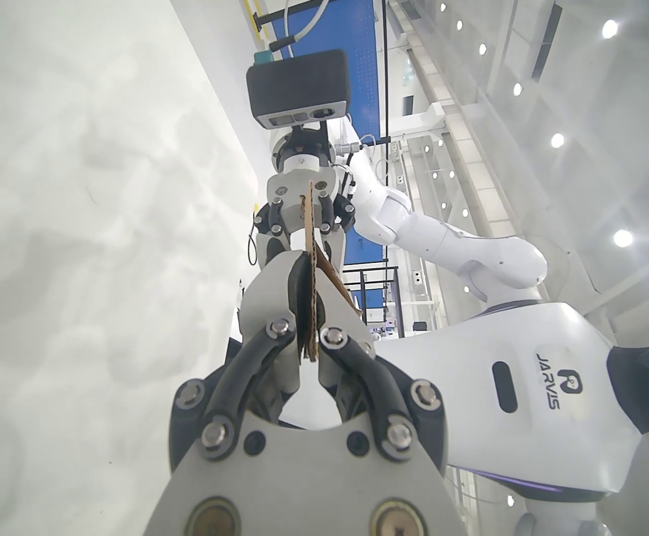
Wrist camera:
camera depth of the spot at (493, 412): 33 centimeters
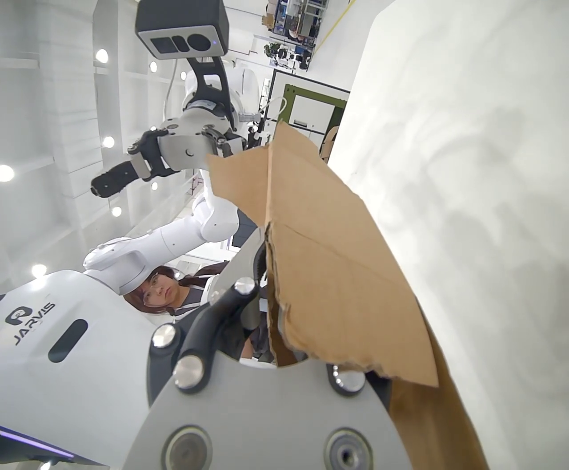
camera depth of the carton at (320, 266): 8 centimeters
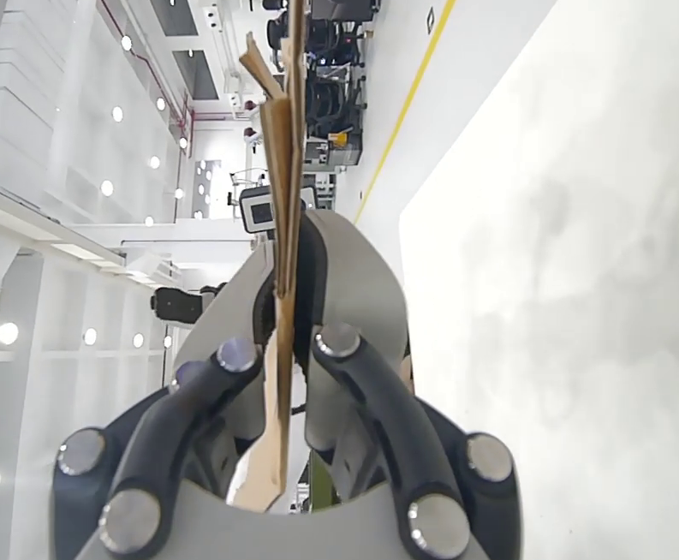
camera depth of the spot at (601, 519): 32 centimeters
